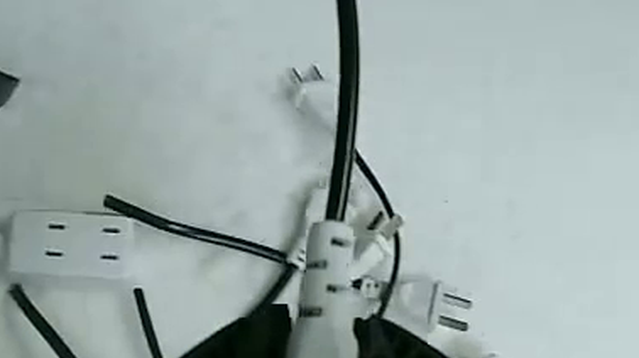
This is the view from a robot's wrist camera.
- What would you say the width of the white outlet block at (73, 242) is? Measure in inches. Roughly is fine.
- 1 in
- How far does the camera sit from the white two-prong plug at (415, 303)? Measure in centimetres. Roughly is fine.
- 36 cm
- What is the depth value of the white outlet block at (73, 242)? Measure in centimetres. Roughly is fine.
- 32 cm
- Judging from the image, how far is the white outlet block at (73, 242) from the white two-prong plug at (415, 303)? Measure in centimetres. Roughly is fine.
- 15 cm
